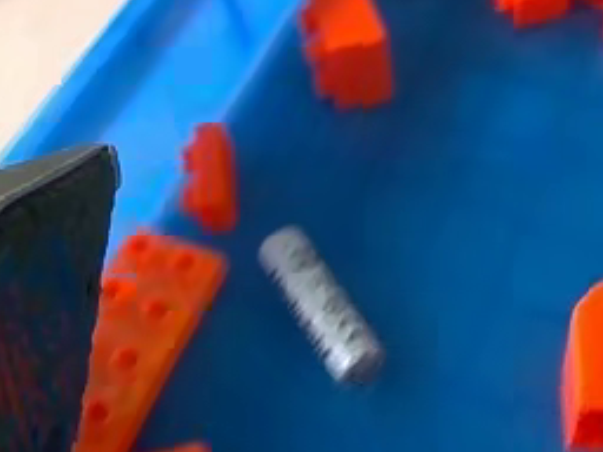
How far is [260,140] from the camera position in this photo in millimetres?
288

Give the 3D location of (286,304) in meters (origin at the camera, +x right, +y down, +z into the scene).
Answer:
(-0.004, 0.021, 0.257)

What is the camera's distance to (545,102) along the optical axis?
280 millimetres

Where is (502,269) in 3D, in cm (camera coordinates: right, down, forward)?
(5.5, 1.2, 25.3)

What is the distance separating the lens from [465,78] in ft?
0.949

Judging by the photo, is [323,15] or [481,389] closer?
[481,389]

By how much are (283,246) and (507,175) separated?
0.228ft

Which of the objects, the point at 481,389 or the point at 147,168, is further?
the point at 147,168

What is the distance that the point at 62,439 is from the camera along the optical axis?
0.280ft

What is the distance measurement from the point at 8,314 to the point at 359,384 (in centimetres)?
17.5

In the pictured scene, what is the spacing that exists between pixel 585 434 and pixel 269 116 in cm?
13.4

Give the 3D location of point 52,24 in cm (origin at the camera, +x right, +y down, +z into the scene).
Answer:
(-9.0, -7.3, 33.8)

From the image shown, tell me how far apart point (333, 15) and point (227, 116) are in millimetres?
47

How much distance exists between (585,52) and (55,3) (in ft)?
0.630

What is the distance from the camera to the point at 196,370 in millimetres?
250

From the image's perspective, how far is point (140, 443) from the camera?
0.241 meters

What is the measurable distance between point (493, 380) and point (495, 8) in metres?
0.130

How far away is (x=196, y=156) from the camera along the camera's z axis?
0.890ft

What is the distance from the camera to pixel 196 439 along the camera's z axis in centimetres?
24.0

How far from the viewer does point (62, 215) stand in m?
0.087

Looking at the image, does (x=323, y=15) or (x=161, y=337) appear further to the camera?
(x=323, y=15)
